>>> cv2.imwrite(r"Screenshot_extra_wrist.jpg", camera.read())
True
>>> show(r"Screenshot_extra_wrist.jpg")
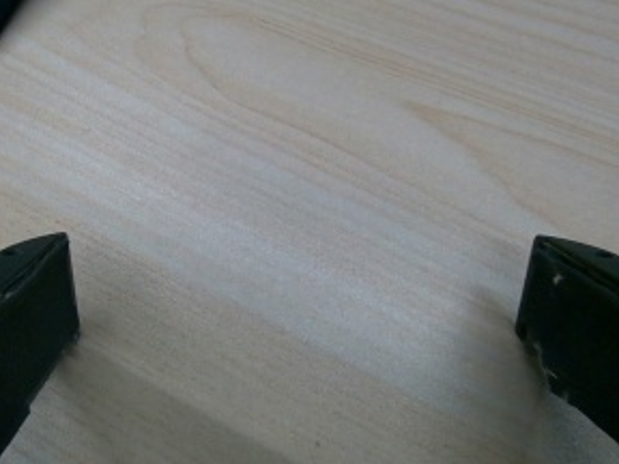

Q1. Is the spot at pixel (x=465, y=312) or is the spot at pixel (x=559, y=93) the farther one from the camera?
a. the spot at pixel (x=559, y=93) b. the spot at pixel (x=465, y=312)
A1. a. the spot at pixel (x=559, y=93)

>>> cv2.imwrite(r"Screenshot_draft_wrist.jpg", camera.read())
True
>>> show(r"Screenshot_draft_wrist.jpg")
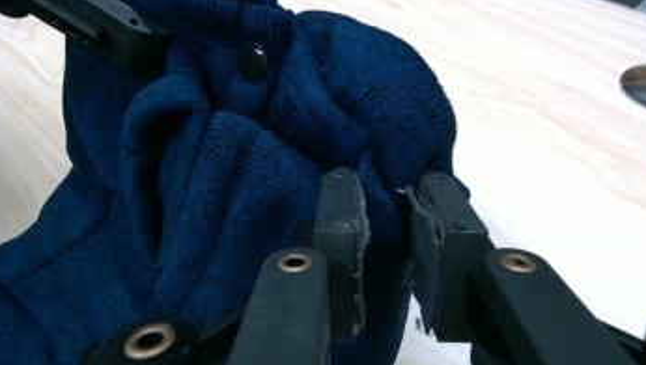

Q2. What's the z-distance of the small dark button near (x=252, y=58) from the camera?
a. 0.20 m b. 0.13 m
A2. b. 0.13 m

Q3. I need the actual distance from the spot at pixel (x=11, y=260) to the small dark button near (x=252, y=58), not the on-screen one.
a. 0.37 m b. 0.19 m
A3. b. 0.19 m

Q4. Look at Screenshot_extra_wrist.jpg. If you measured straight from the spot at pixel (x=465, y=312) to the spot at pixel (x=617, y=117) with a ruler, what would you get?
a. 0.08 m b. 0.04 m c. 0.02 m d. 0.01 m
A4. a. 0.08 m

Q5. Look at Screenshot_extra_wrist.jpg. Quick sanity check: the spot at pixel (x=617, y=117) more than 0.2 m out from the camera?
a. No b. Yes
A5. a. No

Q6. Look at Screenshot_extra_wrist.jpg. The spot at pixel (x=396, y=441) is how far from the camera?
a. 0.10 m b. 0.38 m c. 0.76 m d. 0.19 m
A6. a. 0.10 m

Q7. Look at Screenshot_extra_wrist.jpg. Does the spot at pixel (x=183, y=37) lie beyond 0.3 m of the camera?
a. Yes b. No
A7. b. No

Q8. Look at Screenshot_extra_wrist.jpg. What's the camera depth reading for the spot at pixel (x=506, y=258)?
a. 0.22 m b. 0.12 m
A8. b. 0.12 m

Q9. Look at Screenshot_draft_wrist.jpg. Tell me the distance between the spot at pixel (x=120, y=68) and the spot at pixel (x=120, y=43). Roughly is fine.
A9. 0.02 m

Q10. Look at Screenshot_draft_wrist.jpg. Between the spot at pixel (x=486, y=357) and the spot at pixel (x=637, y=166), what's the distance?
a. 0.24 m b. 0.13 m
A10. a. 0.24 m

